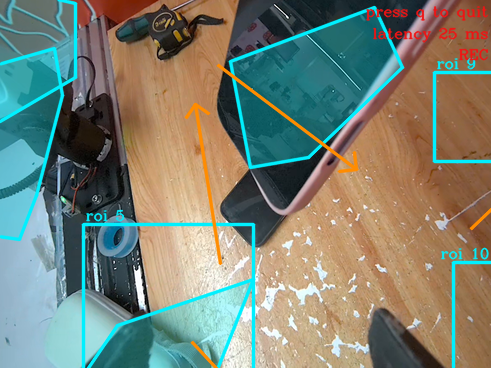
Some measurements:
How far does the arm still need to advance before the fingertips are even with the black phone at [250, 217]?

Roughly 8.5 inches

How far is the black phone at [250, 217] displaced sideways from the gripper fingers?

Left: 0.4 inches

